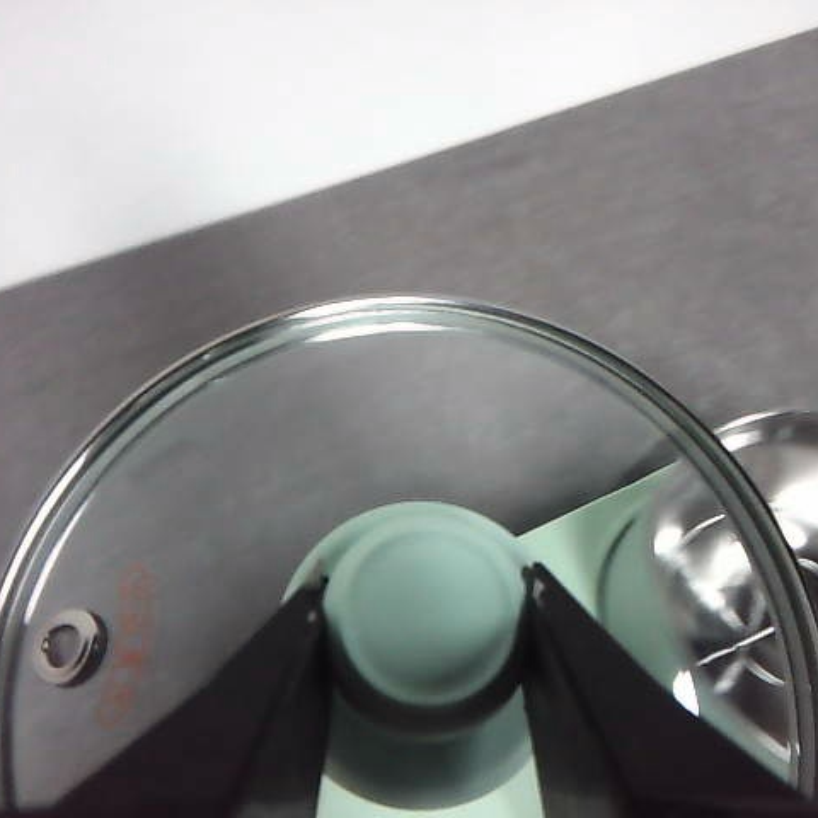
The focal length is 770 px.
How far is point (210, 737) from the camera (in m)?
0.077
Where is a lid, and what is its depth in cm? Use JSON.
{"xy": [522, 447], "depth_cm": 46.8}
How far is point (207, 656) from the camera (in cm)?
15.5
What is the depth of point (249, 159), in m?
0.525
